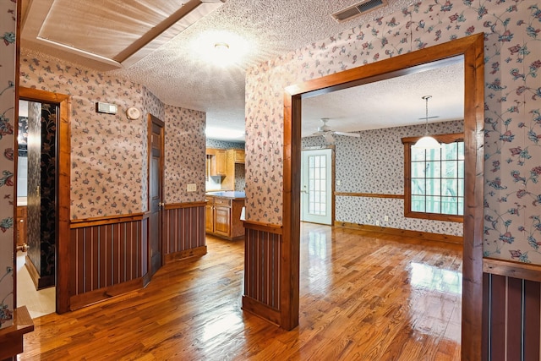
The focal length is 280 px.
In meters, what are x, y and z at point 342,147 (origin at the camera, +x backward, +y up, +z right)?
(-6.95, 0.83, 1.82)

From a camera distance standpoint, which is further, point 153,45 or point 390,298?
point 390,298

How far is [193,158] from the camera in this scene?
4.51 metres

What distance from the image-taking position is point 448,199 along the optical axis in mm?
5547

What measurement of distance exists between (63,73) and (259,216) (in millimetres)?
2369

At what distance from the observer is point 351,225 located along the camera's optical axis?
22.3ft

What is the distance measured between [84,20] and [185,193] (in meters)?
2.85

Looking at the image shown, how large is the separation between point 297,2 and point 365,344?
2.52 meters

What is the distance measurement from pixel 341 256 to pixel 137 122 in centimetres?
356

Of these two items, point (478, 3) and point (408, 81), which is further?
point (408, 81)

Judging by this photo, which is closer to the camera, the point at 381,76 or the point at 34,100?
the point at 381,76

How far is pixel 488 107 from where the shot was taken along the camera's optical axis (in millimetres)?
1454

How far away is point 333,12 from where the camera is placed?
1.86 m

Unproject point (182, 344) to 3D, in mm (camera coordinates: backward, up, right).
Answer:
(-2158, -1286, -692)

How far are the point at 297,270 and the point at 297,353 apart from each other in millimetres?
628

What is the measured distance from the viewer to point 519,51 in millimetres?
1386

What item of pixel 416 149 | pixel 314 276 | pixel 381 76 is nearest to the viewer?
pixel 381 76

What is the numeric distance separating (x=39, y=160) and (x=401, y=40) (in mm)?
3975

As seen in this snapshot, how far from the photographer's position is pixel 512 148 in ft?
4.60

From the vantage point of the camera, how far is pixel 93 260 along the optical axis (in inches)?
114

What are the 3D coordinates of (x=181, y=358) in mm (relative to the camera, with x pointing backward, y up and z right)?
(-2000, -1290, -648)

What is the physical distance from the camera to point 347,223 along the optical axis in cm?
688

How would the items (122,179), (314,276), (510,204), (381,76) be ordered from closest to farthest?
1. (510,204)
2. (381,76)
3. (122,179)
4. (314,276)
